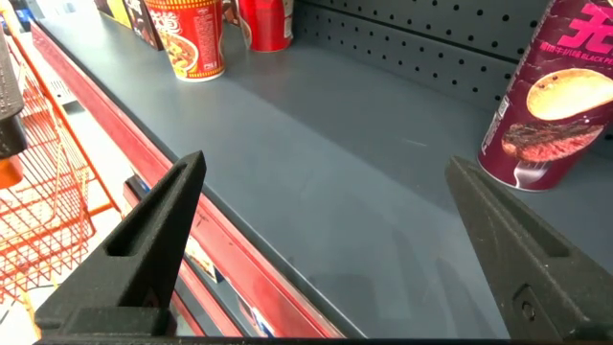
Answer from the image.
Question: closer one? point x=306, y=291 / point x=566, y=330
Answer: point x=566, y=330

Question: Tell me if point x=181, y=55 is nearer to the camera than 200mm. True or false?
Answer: false

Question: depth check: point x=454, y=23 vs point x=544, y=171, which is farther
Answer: point x=454, y=23

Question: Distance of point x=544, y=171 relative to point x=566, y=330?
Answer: 251mm

